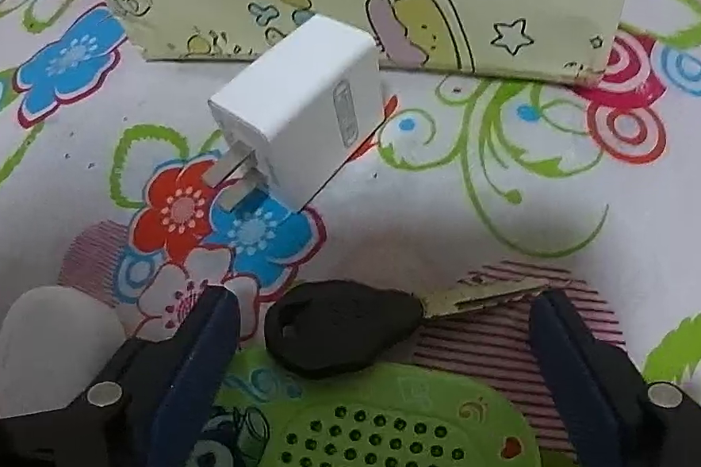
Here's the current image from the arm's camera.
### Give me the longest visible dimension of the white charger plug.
5.9 cm.

